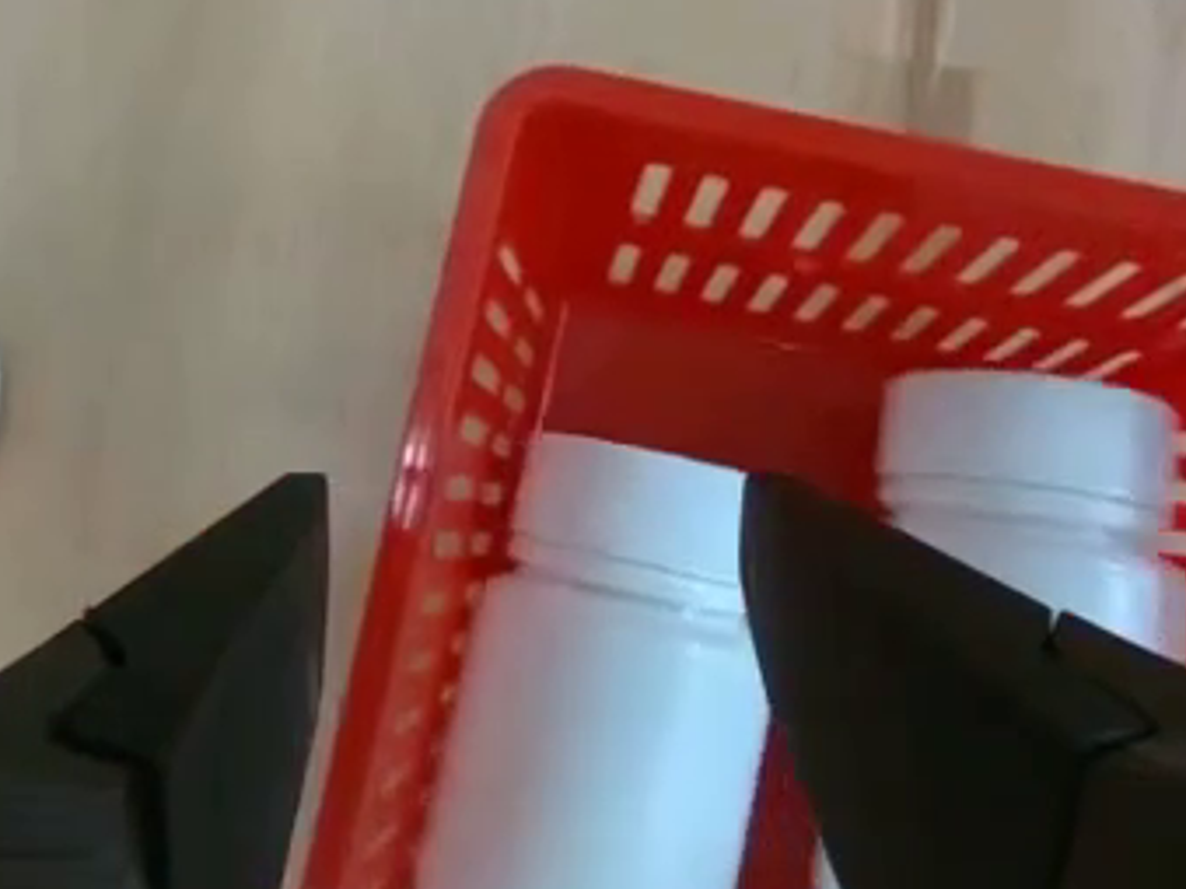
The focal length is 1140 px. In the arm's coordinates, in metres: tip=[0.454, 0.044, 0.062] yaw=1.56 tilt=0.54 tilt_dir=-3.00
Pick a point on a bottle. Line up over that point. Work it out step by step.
Bottle: at (599, 701)
Going straight down, the gripper lands at: (561, 532)
Offset right in the image ≈ 0.004 m
Offset up in the image ≈ -0.020 m
Image right, in the arm's axes = (cos(yaw), sin(yaw)) = (cos(1.56), sin(1.56)) = (0.011, 1.000)
Image up, in the arm's axes = (-sin(yaw), cos(yaw)) = (-1.000, 0.011)
Move = offset right × image right + offset up × image up = 0.004 × (0.011, 1.000) + (-0.020) × (-1.000, 0.011) = (0.020, 0.004) m
Goal = tip + move = (0.454, 0.044) + (0.020, 0.004) = (0.474, 0.048) m
Distance to move = √(0.020² + 0.004²) = 0.02040 m
Lined up to begin with (within 0.02 m)? 0.02040 ≥ 0.02, so no
